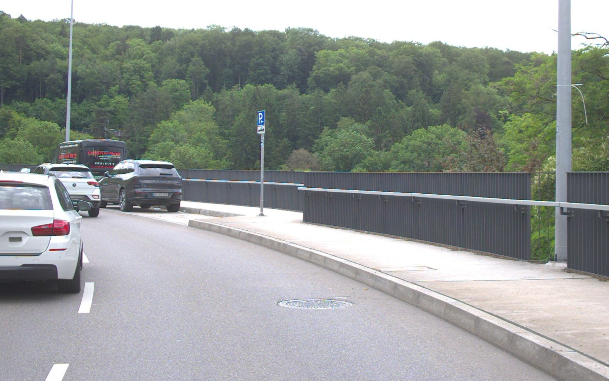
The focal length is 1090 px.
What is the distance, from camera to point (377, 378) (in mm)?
8102

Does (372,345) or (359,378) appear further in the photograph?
(372,345)

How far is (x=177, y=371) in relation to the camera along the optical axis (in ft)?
27.6

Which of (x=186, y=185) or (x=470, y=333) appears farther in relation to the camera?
(x=186, y=185)

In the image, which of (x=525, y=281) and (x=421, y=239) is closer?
(x=525, y=281)

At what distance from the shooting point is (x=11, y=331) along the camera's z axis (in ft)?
33.8

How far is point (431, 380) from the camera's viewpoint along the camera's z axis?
806 centimetres

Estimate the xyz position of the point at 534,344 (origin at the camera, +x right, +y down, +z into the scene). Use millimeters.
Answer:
(1834, 1236, 8597)

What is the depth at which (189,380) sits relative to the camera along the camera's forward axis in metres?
8.07

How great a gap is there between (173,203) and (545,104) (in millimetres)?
15548

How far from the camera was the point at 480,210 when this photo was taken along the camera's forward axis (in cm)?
1806

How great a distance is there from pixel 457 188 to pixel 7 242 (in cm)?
960

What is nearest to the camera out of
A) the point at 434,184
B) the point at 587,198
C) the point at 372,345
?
the point at 372,345

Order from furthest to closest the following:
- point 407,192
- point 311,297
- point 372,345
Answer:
point 407,192, point 311,297, point 372,345

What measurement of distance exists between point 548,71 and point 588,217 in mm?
13092

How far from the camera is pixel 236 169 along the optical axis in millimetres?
41340

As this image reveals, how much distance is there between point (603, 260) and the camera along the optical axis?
44.5ft

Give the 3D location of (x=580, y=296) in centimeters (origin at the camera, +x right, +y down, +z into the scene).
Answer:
(298, 117, 1163)

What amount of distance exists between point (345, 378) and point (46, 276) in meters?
4.66

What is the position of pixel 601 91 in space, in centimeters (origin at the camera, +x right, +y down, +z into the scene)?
(662, -208, 2402)

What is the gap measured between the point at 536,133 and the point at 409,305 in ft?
52.1

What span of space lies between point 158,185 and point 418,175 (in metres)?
16.4

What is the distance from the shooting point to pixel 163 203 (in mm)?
36979
